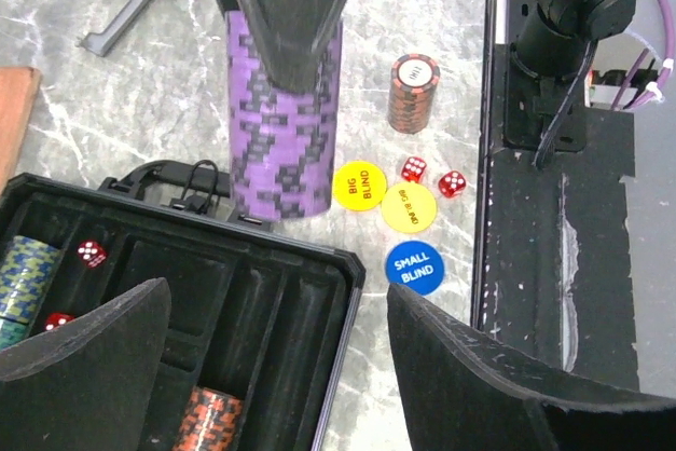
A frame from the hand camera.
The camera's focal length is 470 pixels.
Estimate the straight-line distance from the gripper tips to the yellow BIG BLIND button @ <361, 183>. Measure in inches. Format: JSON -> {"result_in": 11.5}
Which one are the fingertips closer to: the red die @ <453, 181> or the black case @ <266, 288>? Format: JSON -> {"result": "black case"}
